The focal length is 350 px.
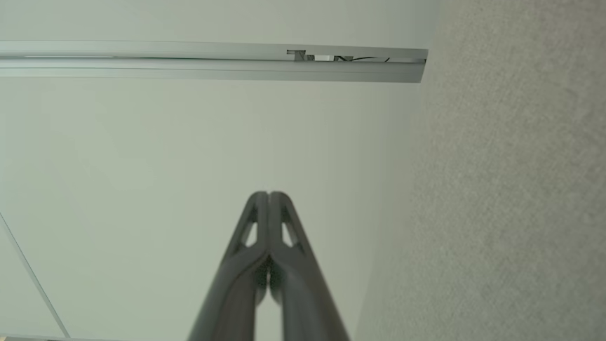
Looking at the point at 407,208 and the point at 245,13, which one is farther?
the point at 245,13

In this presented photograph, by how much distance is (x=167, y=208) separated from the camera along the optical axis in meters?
0.849

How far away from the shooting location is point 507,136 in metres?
0.227

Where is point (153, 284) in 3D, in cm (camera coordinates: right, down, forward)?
(-45.8, 34.9, 100.5)

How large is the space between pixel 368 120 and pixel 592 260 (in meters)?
0.596

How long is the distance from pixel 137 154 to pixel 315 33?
0.470m

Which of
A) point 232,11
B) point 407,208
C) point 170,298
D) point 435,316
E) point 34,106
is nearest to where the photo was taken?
point 435,316

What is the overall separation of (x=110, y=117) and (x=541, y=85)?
29.53 inches

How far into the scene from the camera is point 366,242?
36.87 inches

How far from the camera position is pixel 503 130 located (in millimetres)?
231

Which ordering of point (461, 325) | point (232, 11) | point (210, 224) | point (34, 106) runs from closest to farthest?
point (461, 325)
point (232, 11)
point (34, 106)
point (210, 224)

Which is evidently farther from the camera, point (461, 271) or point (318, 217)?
point (318, 217)

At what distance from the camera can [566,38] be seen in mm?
184

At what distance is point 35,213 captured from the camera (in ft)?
2.745

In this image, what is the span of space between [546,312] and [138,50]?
70.9 centimetres

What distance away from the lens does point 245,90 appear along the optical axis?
69.2 cm

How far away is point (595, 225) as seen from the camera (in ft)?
0.534

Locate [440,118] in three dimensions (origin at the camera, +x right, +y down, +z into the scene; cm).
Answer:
(12.5, -4.8, 32.8)

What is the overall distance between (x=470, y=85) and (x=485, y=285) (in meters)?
0.148

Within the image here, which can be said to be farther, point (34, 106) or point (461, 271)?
point (34, 106)

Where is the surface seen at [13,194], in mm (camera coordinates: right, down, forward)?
(-737, 58, 801)

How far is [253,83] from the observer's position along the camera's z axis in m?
0.687

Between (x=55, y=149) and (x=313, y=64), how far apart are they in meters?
0.616
